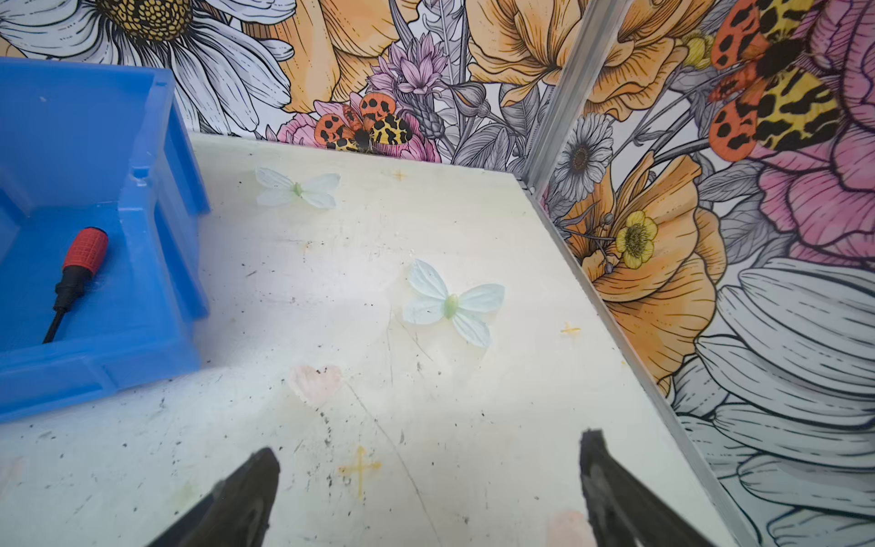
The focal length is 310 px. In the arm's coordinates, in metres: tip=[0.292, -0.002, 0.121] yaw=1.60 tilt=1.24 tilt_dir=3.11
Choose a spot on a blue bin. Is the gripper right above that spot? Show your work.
Blue bin: pixel (98, 164)
Where the gripper would land: (391, 530)
Error right in the image ≈ -0.291 m
Error up in the image ≈ 0.245 m
Image right, in the arm's axes = (cos(yaw), sin(yaw)) = (cos(1.60), sin(1.60)) = (-0.029, 1.000)
Image up, in the arm's axes = (-sin(yaw), cos(yaw)) = (-1.000, -0.029)
Move = error right * image right + error up * image up = -0.291 * (-0.029, 1.000) + 0.245 * (-1.000, -0.029) = (-0.237, -0.298) m
New position = tip + move = (0.292, -0.002) + (-0.237, -0.298) = (0.055, -0.300) m
Length of the move = sqrt((-0.237)^2 + (-0.298)^2) = 0.381 m
Lined up (within 0.02 m)? 0.381 >= 0.02, so no
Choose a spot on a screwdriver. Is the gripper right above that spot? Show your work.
Screwdriver: pixel (86, 253)
Where the gripper would land: (391, 530)
Error right in the image ≈ -0.255 m
Error up in the image ≈ 0.161 m
Image right, in the arm's axes = (cos(yaw), sin(yaw)) = (cos(1.60), sin(1.60)) = (-0.029, 1.000)
Image up, in the arm's axes = (-sin(yaw), cos(yaw)) = (-1.000, -0.029)
Move = error right * image right + error up * image up = -0.255 * (-0.029, 1.000) + 0.161 * (-1.000, -0.029) = (-0.154, -0.260) m
New position = tip + move = (0.292, -0.002) + (-0.154, -0.260) = (0.138, -0.262) m
Length of the move = sqrt((-0.154)^2 + (-0.260)^2) = 0.302 m
Lined up (within 0.02 m)? 0.302 >= 0.02, so no
